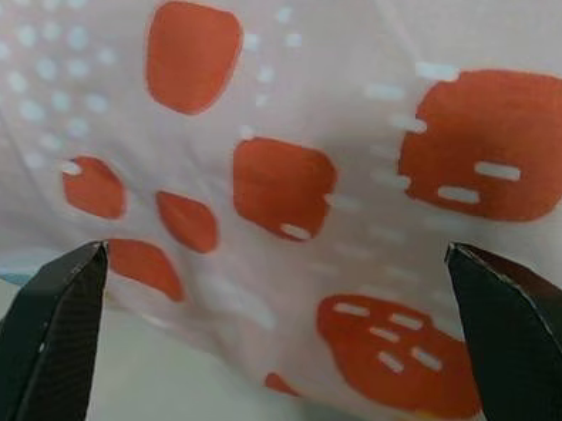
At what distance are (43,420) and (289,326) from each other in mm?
108

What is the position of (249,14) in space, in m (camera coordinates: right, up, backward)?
(-0.007, 0.046, -0.132)

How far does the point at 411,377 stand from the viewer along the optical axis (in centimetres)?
16.4

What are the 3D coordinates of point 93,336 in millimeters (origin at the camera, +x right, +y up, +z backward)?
(-33, -22, -99)

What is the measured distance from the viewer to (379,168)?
0.129m

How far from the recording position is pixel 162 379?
261mm

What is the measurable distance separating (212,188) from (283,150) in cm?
2.6

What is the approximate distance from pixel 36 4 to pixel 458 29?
0.349 feet

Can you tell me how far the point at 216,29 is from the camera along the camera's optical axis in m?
0.134

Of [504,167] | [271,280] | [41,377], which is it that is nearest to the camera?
[41,377]

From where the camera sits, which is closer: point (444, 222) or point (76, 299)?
point (76, 299)

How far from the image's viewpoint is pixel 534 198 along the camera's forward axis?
11.9cm

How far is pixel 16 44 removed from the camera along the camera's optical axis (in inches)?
5.99

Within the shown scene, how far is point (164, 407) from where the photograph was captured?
260mm

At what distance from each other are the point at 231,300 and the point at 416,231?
0.069 meters

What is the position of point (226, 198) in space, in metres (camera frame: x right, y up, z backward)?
(-0.014, 0.003, -0.150)

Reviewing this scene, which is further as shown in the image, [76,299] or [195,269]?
[195,269]

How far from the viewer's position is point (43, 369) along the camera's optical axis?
7.4cm

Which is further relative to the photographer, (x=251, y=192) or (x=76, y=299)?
(x=251, y=192)

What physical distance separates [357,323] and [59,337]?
9.8cm

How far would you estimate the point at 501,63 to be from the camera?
112mm

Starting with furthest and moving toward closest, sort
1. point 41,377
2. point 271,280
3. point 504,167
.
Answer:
point 271,280 > point 504,167 > point 41,377
